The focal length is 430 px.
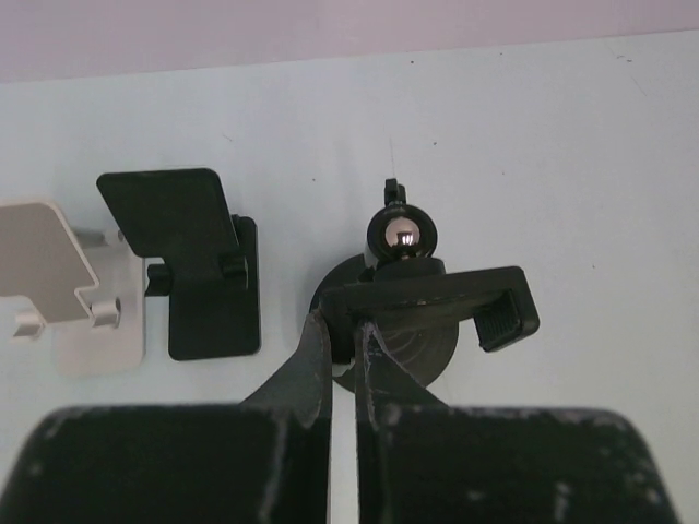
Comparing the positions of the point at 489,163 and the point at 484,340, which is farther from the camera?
the point at 489,163

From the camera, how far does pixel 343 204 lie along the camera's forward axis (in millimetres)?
367

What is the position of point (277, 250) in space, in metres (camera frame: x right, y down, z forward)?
(-0.062, -0.012, 0.354)

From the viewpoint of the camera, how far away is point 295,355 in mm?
104

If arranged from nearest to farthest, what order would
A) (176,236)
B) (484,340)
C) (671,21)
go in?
1. (484,340)
2. (176,236)
3. (671,21)

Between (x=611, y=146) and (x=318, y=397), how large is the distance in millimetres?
418

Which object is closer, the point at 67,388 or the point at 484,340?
the point at 484,340

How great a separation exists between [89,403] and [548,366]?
35.6 centimetres

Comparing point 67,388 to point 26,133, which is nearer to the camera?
point 67,388

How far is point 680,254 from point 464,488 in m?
0.43

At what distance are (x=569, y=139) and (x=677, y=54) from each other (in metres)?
0.15

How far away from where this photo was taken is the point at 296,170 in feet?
1.23

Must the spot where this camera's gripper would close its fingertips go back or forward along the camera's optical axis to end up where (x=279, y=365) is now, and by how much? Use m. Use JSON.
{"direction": "forward", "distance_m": 0.181}

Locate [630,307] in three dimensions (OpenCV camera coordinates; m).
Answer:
(0.231, 0.035, 0.351)

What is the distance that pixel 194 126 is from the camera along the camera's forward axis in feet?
1.25

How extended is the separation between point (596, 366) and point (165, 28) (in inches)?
17.65

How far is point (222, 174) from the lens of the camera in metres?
0.37

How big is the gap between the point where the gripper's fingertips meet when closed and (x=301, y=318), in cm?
19.6

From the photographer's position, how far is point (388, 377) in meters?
0.09

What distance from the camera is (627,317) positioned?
0.35m

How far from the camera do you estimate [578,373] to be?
33.6cm

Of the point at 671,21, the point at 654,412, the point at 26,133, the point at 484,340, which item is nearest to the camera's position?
the point at 484,340

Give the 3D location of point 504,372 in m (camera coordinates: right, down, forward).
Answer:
(0.119, 0.084, 0.334)

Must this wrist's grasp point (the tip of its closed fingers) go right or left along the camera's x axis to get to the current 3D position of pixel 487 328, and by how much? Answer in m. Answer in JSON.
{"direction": "right", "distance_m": 0.050}

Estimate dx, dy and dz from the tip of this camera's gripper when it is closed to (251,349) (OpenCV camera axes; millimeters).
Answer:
(-76, 47, 178)

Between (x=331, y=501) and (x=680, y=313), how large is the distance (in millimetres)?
395

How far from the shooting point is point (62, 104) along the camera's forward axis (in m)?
0.38
